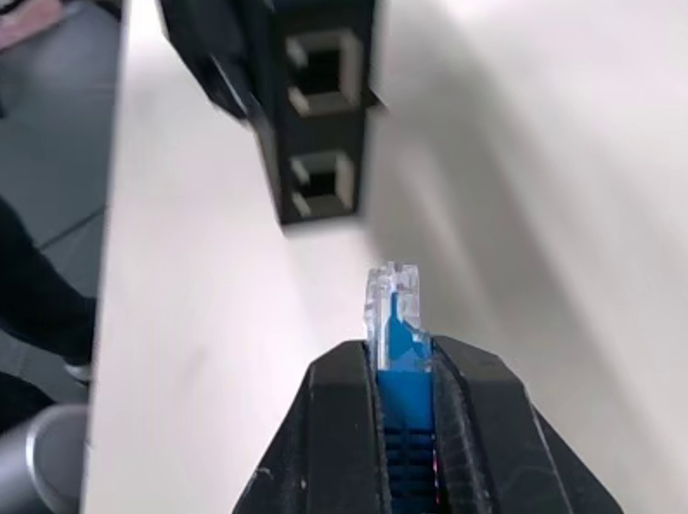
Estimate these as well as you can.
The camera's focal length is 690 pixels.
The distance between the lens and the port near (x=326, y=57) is 12 centimetres.
